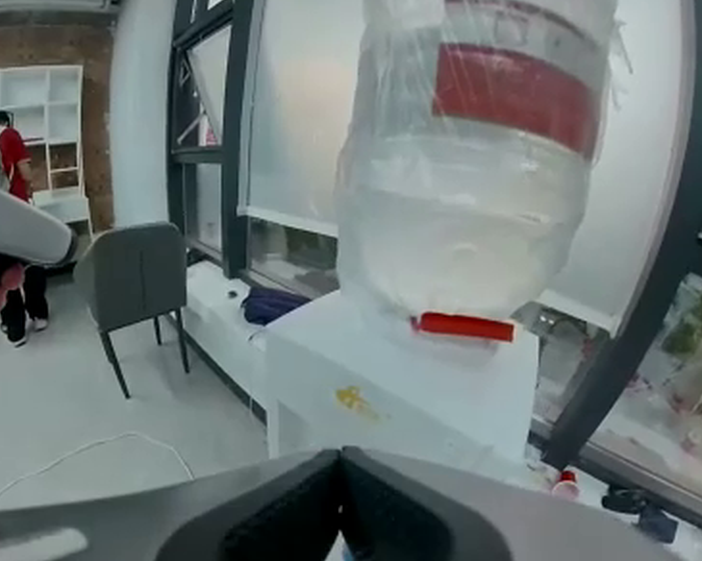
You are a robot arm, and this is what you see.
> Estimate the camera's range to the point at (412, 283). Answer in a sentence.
The distance between the lens and the point at (412, 283) is 0.260 m.
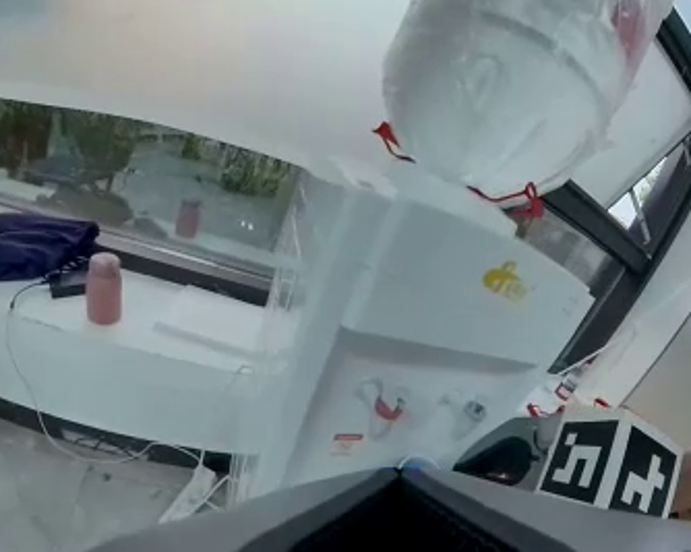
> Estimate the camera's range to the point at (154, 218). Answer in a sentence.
The distance between the lens and the point at (154, 218) is 0.866 m.
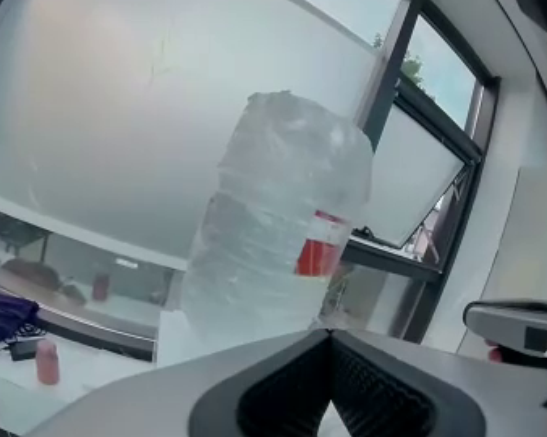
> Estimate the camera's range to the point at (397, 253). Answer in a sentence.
The distance between the lens and the point at (397, 253) is 1.192 m.
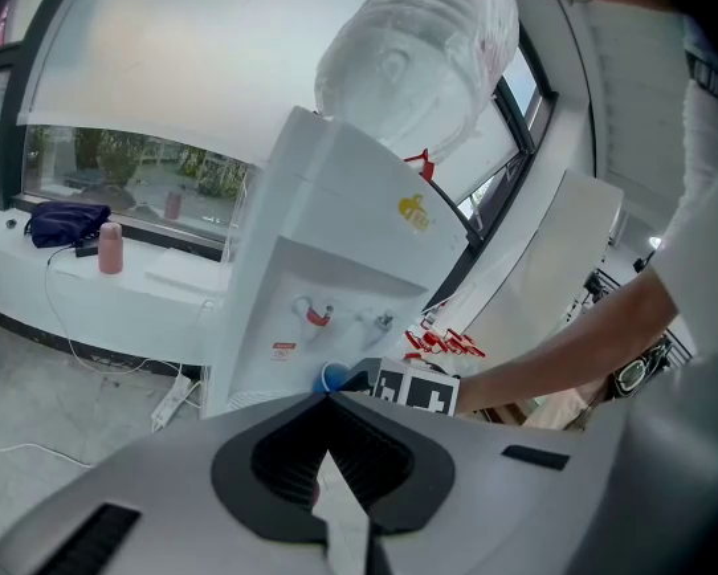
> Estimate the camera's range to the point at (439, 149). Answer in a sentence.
The distance between the lens and the point at (439, 149) is 0.235 m.
